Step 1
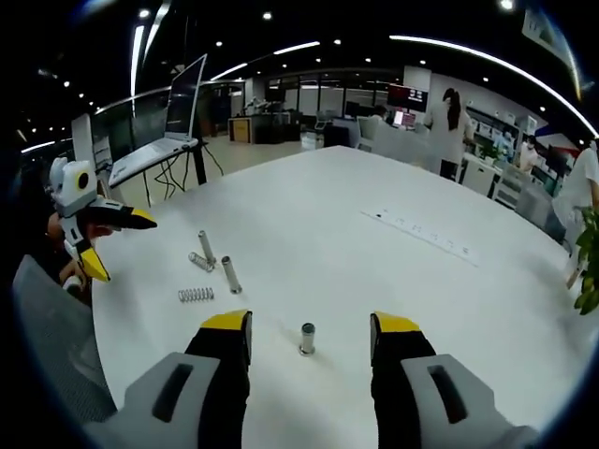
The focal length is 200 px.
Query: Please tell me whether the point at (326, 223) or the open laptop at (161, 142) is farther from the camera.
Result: The open laptop at (161, 142).
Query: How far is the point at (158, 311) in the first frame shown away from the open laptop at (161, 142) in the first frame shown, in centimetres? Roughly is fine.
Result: Around 58 cm.
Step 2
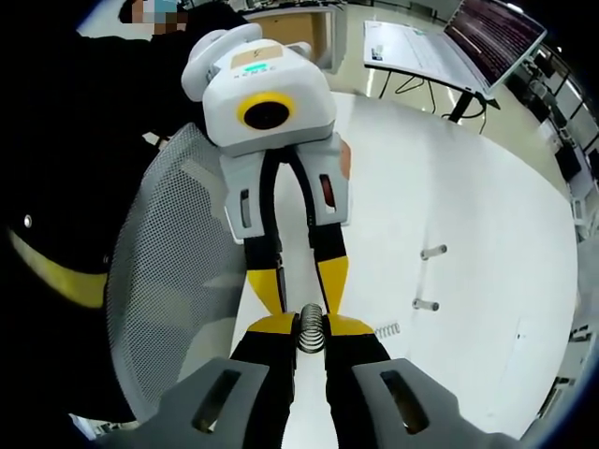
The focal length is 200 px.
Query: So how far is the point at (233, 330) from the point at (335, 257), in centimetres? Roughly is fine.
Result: Around 28 cm.
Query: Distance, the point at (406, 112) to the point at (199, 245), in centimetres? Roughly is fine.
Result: Around 48 cm.
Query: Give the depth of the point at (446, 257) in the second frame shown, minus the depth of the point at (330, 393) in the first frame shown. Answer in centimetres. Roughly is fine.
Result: 12 cm.
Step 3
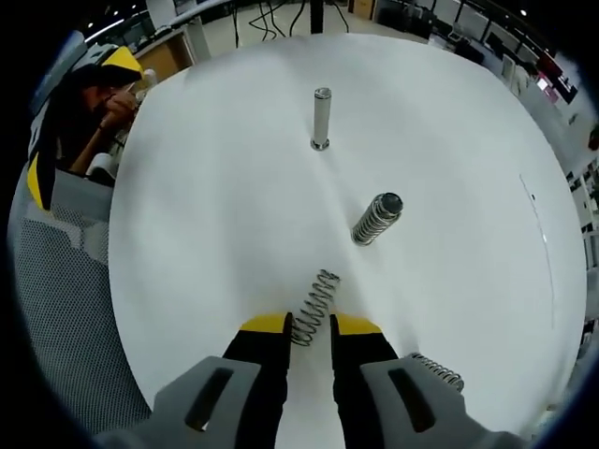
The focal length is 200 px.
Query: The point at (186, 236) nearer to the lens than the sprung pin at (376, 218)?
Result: No.
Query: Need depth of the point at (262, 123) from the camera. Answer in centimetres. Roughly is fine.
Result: Around 18 cm.
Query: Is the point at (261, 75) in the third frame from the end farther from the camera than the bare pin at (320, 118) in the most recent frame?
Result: Yes.
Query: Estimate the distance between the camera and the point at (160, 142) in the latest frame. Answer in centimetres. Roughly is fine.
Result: Around 18 cm.
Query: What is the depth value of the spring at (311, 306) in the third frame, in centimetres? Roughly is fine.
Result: Around 13 cm.
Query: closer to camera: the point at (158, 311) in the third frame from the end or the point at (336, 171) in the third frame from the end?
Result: The point at (158, 311) in the third frame from the end.
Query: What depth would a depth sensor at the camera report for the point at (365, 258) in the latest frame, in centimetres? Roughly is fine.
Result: Around 14 cm.
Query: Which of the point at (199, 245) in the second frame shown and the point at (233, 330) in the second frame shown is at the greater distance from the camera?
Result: The point at (233, 330) in the second frame shown.
